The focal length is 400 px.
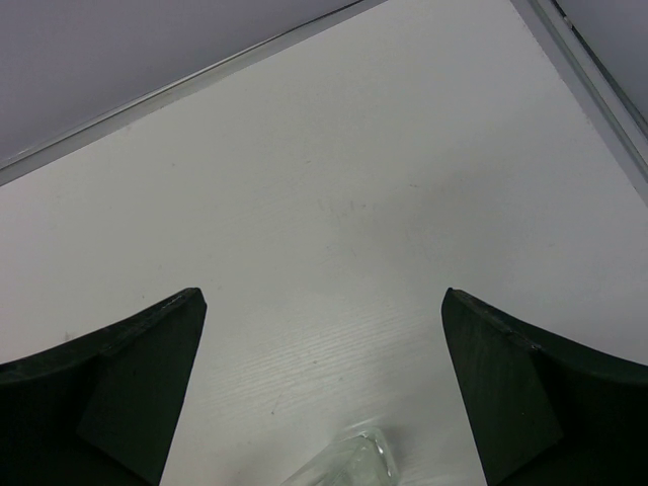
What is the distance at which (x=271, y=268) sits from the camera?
42.5 centimetres

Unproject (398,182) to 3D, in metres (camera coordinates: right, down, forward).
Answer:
(0.081, -0.061, 0.416)

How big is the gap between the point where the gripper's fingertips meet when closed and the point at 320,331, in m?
0.254

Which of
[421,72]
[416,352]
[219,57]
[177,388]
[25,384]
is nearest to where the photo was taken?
[25,384]

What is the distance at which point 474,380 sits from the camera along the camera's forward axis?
0.369 feet

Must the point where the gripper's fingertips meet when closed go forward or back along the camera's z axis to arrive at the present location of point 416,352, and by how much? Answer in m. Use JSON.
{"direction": "forward", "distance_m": 0.217}

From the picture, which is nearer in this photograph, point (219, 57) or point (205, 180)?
point (205, 180)

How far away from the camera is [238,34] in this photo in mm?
517

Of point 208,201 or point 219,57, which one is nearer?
point 208,201

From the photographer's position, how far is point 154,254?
0.468 meters

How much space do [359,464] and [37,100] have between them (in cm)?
58.3

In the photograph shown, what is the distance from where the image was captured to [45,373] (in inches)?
2.82

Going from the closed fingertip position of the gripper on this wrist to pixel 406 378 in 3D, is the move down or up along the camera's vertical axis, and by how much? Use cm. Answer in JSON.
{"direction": "down", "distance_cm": 10.4}

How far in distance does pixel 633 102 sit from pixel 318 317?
389mm

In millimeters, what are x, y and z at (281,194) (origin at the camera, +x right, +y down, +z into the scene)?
(-43, -52, 447)

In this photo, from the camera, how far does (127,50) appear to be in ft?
1.606

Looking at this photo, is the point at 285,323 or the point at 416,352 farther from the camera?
the point at 285,323

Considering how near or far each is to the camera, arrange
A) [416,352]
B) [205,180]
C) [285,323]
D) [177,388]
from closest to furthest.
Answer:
[177,388] < [416,352] < [285,323] < [205,180]

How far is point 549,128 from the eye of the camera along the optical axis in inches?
15.39

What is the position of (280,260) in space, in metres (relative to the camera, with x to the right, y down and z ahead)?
(-0.042, 0.021, 0.425)

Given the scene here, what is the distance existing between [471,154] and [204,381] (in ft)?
1.178

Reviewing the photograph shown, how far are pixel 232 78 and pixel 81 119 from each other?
0.237m

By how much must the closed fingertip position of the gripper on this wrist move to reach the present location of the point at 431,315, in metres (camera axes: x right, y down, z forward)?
(0.104, 0.048, 0.222)

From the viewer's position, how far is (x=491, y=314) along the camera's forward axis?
10.8 centimetres

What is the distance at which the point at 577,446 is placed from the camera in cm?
6.4

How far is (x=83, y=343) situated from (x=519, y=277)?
35.8 centimetres

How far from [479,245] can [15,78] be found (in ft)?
1.872
